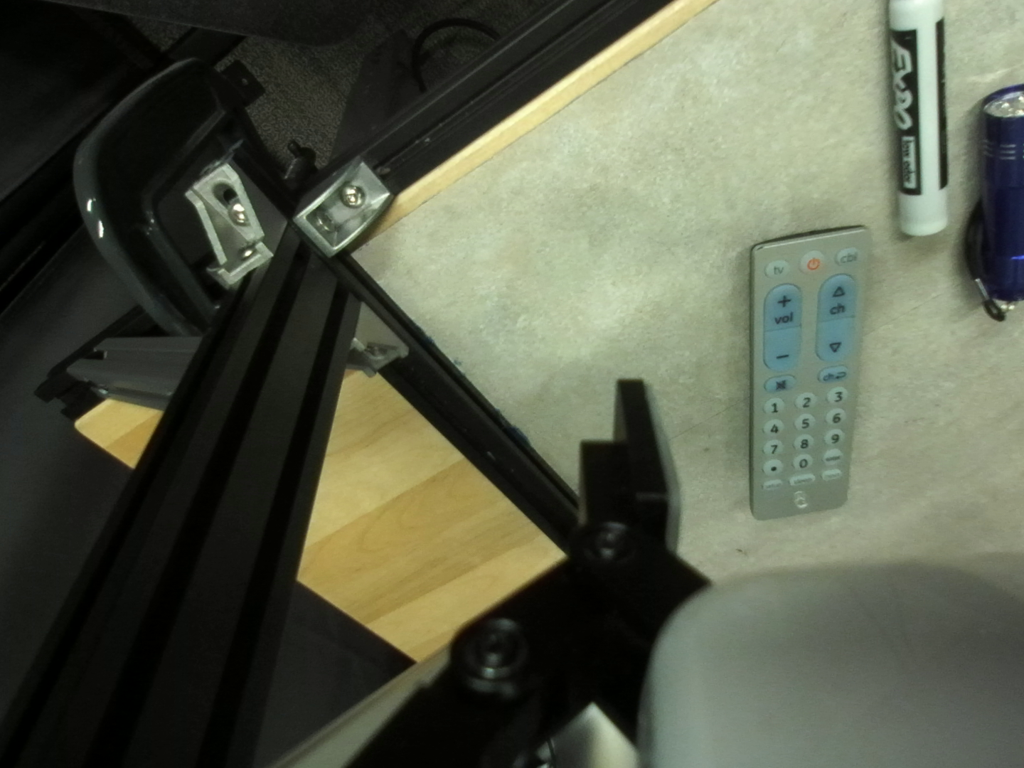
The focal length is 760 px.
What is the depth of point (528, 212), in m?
0.302
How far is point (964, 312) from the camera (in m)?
0.354
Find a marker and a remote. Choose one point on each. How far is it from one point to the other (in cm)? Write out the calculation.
Marker: at (920, 129), depth ≈ 28.0 cm
Remote: at (808, 385), depth ≈ 33.9 cm
Difference across the image ≈ 9.7 cm
Depth difference = 33.9 − 28.0 = 5.9 cm
Straight-line distance = √(difference across the image² + depth difference²) = √(9.7² + 5.9²) = 11.4 cm
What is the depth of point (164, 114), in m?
0.327
